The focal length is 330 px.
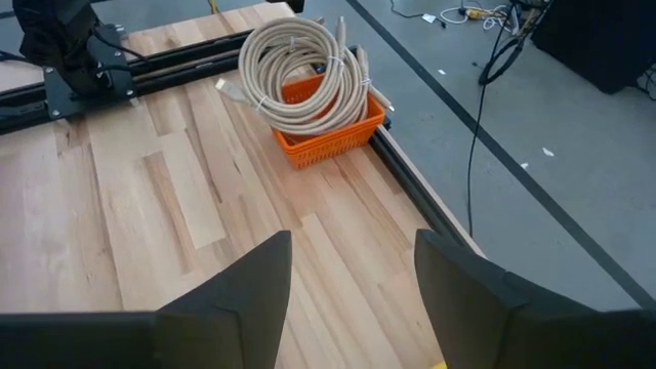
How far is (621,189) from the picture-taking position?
5.076ft

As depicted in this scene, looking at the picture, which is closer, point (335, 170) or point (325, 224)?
point (325, 224)

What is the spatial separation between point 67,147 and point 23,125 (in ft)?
0.269

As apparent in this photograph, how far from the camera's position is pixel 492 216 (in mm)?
1432

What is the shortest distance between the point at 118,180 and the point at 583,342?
1.757 feet

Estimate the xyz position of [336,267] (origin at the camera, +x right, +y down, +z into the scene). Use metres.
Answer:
(0.013, 0.100, 0.418)

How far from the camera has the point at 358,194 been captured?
47.7 centimetres

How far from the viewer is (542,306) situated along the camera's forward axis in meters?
0.060

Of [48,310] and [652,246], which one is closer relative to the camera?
[48,310]

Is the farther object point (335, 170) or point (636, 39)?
point (636, 39)

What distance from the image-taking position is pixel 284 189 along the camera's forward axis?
474 millimetres

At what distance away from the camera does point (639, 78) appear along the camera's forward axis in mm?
1944

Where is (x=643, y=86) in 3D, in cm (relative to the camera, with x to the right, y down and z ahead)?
(186.4, -59.1, 193.9)

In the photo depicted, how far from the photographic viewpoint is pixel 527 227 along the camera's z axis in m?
1.417

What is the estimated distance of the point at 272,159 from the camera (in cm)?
50.0

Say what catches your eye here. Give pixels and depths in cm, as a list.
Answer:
- coil (302, 62): 47.2 cm
- basket (328, 138): 44.8 cm

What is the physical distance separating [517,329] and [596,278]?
1662 millimetres

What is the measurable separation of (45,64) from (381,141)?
482 mm
